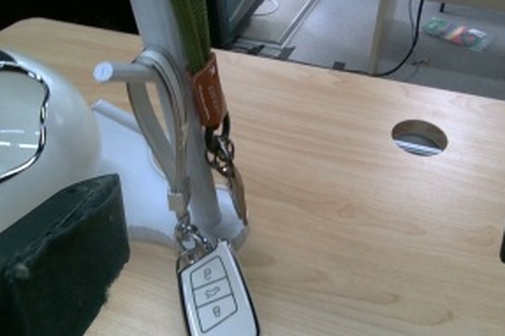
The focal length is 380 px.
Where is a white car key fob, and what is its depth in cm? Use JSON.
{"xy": [217, 303], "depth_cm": 21.4}
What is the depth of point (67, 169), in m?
0.23
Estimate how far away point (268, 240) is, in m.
0.27
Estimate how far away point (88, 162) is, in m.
0.24
